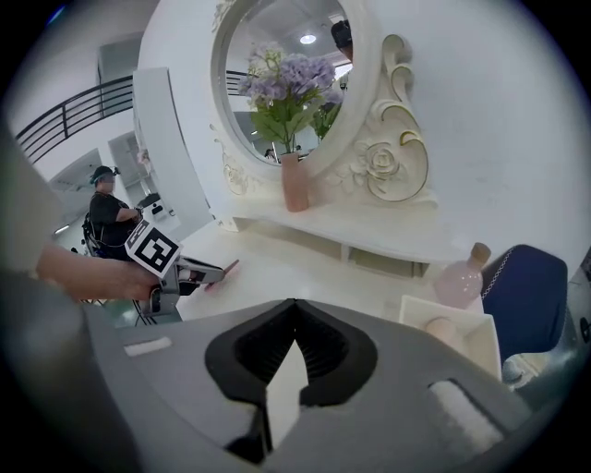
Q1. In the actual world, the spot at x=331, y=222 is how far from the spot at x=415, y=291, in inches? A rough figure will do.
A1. Approximately 8 in.

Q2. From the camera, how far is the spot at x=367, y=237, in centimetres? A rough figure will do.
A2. Approximately 20 cm.

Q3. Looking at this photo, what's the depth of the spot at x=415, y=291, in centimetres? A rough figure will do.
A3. Approximately 19 cm.

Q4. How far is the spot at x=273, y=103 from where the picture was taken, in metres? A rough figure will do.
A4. Approximately 0.17 m.

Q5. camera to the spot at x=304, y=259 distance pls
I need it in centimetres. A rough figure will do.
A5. Approximately 32 cm.

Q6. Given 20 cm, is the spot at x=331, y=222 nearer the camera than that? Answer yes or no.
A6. No.

